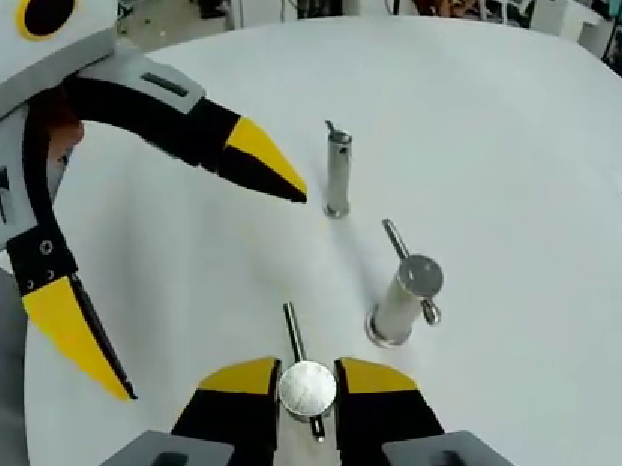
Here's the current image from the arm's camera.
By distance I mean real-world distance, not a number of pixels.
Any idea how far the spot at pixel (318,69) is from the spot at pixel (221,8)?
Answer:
It's about 332.3 cm.
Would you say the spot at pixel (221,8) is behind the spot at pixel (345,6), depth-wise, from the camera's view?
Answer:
Yes
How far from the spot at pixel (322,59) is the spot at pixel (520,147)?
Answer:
About 25.4 cm.
